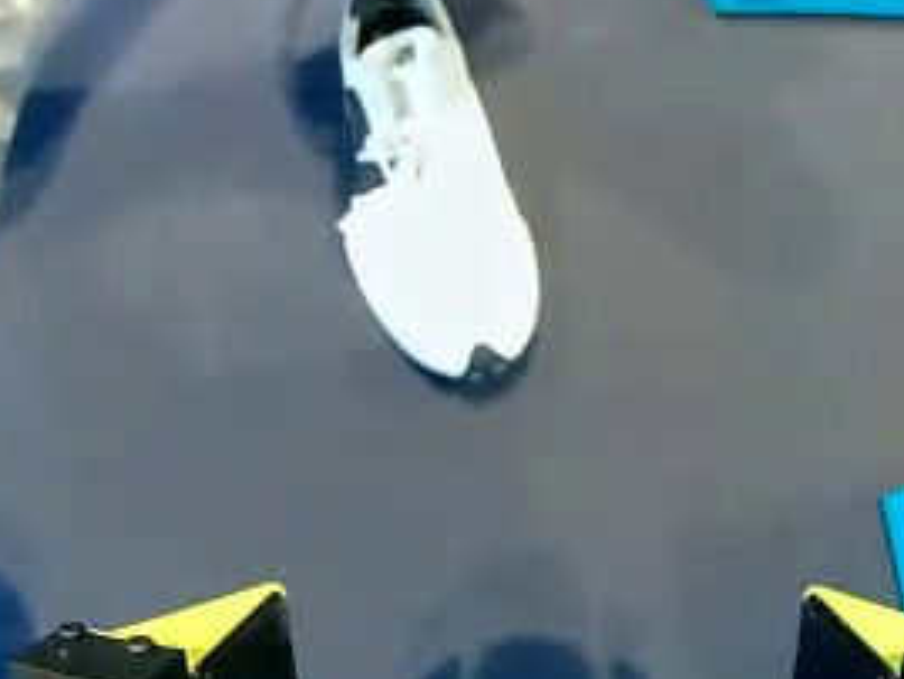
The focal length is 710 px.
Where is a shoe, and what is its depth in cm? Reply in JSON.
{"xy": [438, 236], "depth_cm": 38.7}
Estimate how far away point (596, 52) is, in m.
0.526
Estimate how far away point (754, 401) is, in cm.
43.4
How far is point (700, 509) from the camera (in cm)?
41.0
